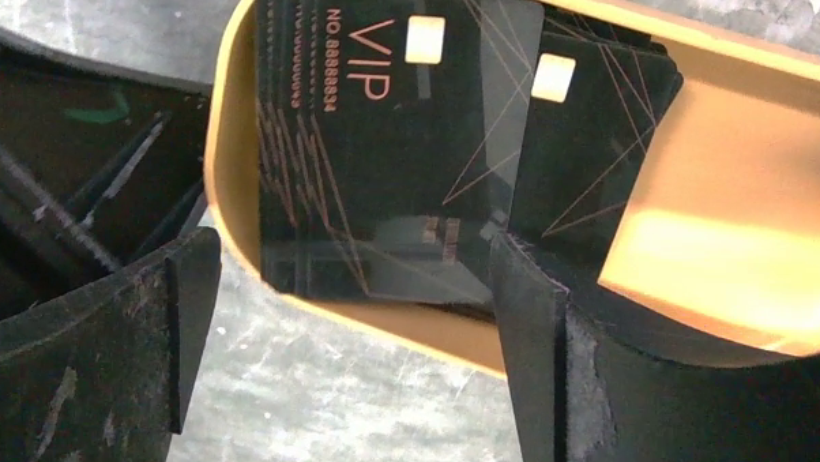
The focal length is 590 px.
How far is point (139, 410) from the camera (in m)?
0.100
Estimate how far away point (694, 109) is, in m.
0.162
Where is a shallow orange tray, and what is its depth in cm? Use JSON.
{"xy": [777, 245], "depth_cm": 17.0}
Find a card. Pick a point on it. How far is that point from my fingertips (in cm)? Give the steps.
Where the fingertips would meet: at (354, 246), depth ≈ 14.9 cm
Card: at (605, 86), depth ≈ 14.3 cm
Forward = object depth − fingertip depth = 14.3 − 14.9 = -0.6 cm
Right of the fingertips ≈ 6.1 cm
Down from the fingertips ≈ -3.9 cm
Distance = √(forward² + right² + down²) = √((-0.6)² + 6.1² + (-3.9)²) = 7.3 cm
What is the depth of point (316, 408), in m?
0.246
